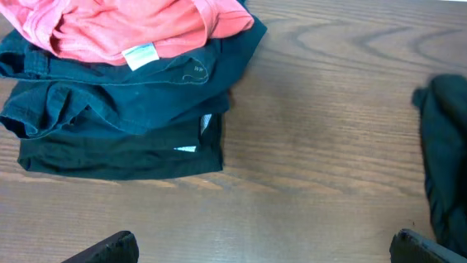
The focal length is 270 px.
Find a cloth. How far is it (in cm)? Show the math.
Pixel: (83, 29)
Edges: (20, 32), (238, 32)
Size in the image = 238 - 20 = 218 px
Actual size ≈ 22.5 cm
Distance = focal length × actual size / size in the image = 270 × 22.5 / 218 = 27.9 cm
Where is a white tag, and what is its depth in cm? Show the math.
Pixel: (140, 54)
Edges: (126, 61), (155, 48)
Size in the image = √((155 - 126)² + (61 - 48)²) = 32 px
Actual size ≈ 3.4 cm
Distance = focal length × actual size / size in the image = 270 × 3.4 / 32 = 28.7 cm
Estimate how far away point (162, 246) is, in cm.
33.5
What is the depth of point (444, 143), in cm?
38.9
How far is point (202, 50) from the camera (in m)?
0.293
